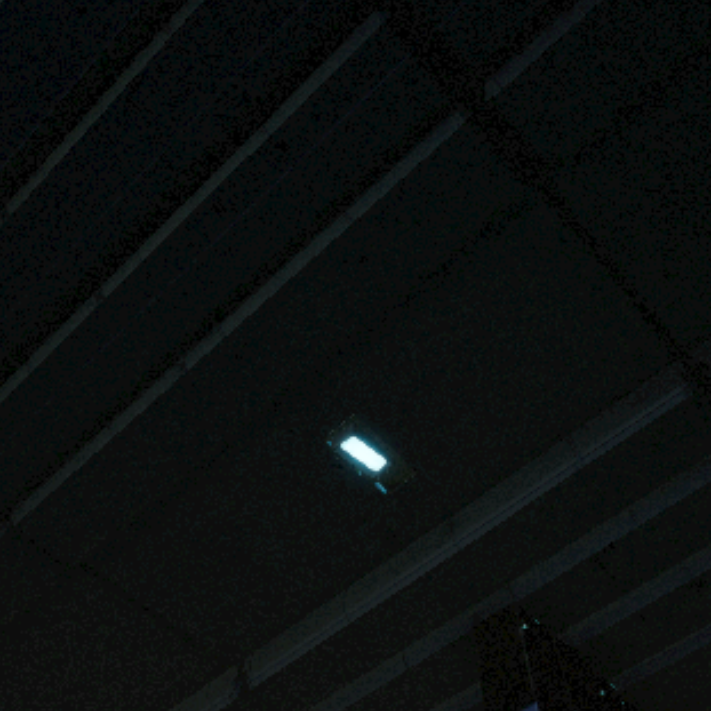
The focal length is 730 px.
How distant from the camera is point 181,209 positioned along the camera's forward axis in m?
5.86

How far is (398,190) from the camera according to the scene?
567 centimetres

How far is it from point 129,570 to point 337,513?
2.35 m

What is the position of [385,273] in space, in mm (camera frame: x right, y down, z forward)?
(253, -684, 5992)

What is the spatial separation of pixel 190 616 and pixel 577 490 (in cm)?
439

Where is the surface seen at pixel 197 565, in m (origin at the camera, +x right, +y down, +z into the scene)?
(-1.65, 2.21, 7.80)

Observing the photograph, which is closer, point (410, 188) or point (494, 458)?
point (410, 188)

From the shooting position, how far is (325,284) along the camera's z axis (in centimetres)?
605

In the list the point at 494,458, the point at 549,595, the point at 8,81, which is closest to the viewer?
the point at 8,81

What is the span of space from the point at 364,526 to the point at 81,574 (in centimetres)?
309

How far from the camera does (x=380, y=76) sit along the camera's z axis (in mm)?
5284

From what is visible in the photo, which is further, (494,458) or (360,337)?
(494,458)

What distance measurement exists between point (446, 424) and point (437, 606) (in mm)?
2143

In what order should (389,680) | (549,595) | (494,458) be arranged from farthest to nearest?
(389,680)
(549,595)
(494,458)

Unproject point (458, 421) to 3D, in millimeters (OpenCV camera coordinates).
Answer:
(981, 616, 6893)

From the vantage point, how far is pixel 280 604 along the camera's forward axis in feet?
26.4

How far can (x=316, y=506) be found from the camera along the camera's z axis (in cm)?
740

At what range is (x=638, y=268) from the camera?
6.14 m

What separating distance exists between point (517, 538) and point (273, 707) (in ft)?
12.4

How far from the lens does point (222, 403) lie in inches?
260

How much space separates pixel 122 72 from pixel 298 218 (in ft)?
5.57

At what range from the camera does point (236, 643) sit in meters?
8.32

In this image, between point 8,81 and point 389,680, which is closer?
point 8,81
